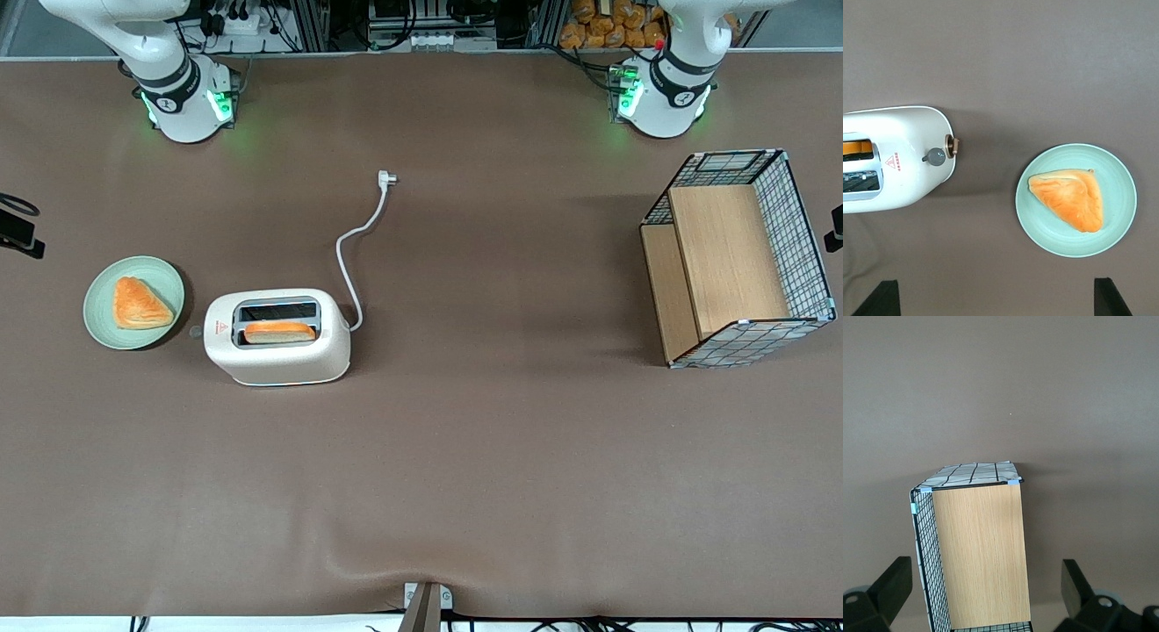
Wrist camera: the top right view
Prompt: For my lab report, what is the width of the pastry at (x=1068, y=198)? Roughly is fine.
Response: 100 millimetres

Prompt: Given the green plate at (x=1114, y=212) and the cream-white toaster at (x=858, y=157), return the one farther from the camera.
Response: The green plate

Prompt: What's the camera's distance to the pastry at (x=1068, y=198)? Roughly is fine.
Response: 522 millimetres

